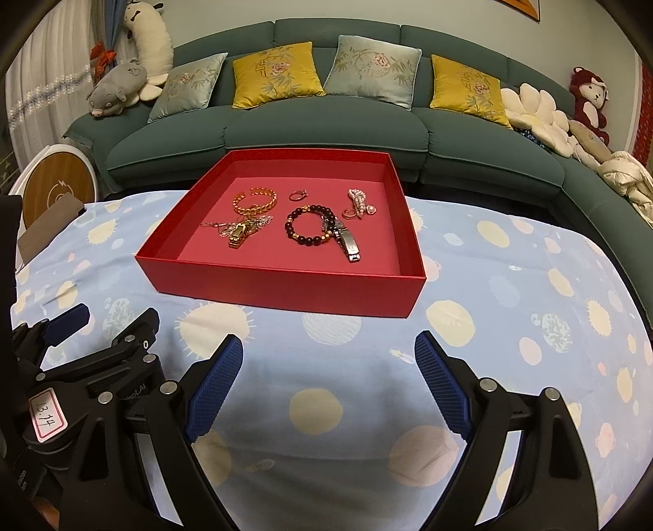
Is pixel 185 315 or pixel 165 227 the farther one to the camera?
pixel 165 227

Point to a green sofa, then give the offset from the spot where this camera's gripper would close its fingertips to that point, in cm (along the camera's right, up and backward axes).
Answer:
(306, 122), offset (-6.7, 49.8, -59.4)

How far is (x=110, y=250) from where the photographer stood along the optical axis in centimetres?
25.0

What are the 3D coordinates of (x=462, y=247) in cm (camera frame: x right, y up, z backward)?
(15.3, 1.9, -25.3)

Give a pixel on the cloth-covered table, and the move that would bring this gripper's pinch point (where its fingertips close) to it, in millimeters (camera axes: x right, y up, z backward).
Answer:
(530,286), offset (227, 13, -84)

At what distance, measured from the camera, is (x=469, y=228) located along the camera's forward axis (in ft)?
0.917

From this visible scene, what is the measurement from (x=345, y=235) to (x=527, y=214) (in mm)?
1206

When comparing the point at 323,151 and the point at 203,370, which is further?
the point at 323,151

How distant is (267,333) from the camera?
184 mm

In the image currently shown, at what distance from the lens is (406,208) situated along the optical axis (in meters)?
0.220

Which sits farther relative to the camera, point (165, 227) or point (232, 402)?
point (165, 227)

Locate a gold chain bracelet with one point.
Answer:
(255,201)

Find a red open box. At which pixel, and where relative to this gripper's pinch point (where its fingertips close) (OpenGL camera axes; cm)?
[285,291], offset (-3.1, 1.7, -5.1)

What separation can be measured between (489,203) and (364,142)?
0.633 metres

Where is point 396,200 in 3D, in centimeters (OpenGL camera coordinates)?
(7.7, 7.0, -26.2)

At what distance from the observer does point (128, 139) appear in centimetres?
78.4

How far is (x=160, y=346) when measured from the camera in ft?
0.547

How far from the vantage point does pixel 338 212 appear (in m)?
0.297

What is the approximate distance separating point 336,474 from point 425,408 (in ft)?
0.239

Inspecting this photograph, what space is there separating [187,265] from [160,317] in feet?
0.217

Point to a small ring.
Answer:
[296,195]

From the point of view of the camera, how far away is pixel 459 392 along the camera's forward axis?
0.069m

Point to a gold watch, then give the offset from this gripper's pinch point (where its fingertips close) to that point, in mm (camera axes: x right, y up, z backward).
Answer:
(238, 236), offset (-92, 66, -119)
